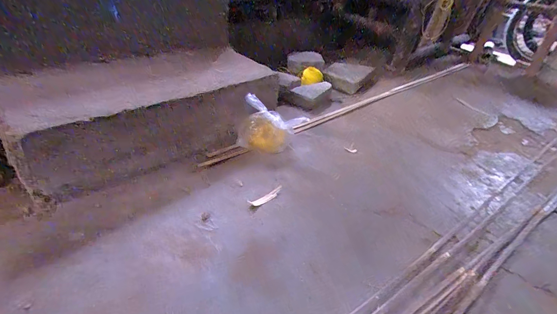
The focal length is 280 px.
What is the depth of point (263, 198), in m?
0.756
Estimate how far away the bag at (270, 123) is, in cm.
86.7
